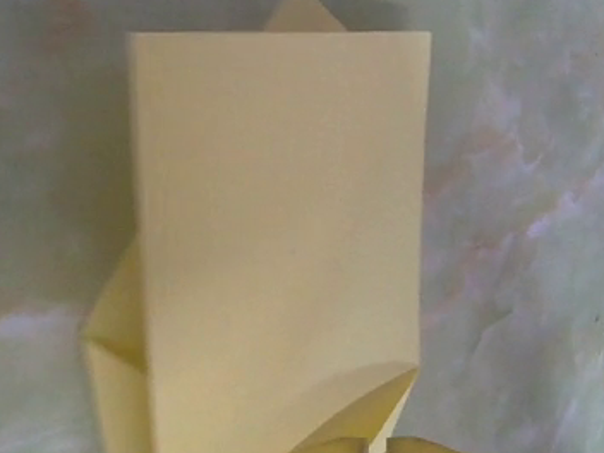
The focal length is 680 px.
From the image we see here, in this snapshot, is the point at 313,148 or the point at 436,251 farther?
the point at 436,251

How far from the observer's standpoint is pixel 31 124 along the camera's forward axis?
0.421ft

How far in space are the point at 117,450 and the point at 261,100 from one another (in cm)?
8.0

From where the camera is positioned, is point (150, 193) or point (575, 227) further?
point (575, 227)

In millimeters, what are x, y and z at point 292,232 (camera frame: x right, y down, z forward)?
(-2, 1, 158)

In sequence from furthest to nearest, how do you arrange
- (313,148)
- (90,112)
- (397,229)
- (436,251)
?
(436,251)
(397,229)
(313,148)
(90,112)

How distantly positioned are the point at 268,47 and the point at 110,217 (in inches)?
1.93

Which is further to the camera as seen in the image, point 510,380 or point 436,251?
point 510,380

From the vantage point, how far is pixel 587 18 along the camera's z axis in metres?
0.25

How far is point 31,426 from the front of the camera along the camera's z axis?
134mm

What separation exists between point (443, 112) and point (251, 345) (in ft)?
0.31

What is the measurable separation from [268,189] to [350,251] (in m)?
0.03

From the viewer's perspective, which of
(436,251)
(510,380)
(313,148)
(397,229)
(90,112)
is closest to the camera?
(90,112)

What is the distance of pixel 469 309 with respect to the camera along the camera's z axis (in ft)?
0.72

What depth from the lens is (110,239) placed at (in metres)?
0.14

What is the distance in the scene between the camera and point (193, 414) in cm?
14.8

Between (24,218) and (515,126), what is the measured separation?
16.3 cm

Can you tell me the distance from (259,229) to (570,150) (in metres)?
0.15

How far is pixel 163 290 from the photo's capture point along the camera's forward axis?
140mm

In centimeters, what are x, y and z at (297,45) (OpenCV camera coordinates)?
(-0.1, -4.1, 15.2)

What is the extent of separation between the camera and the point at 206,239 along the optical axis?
14.4 cm

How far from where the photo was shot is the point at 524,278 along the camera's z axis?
9.48 inches

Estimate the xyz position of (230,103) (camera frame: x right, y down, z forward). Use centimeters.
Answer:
(-1.5, -2.6, 14.4)
